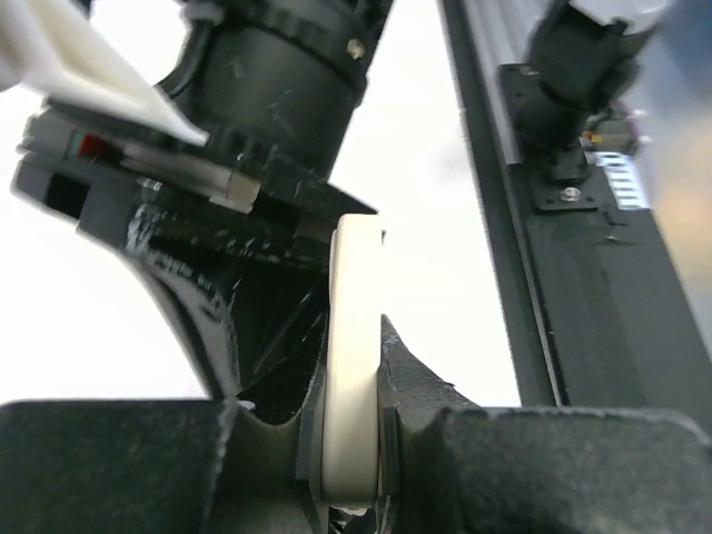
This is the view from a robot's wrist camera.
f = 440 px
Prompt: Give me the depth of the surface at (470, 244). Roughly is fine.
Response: That's 0.41 m.

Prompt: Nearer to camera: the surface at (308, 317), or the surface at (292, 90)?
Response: The surface at (292, 90) is the nearer one.

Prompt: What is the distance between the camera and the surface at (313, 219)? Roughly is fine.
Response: About 0.12 m.

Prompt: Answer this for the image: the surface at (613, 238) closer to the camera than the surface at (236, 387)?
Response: No.

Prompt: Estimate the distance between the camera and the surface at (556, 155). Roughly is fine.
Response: I'd estimate 0.44 m.

